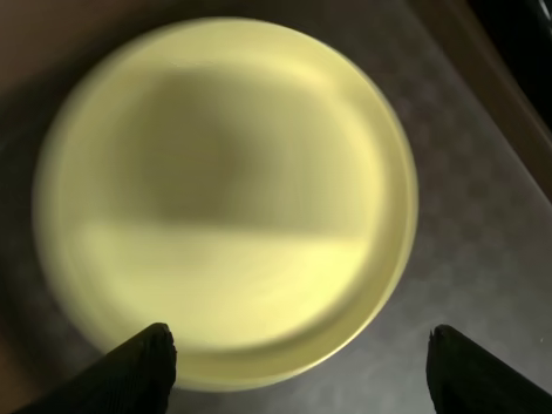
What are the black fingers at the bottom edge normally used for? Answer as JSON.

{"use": "gripping objects"}

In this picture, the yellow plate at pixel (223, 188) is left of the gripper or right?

left

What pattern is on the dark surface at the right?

It has a faint checkered pattern.

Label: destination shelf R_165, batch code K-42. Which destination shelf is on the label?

The destination shelf is R_165.

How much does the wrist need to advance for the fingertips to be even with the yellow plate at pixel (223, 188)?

12.5 cm

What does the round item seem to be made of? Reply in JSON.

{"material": "plastic"}

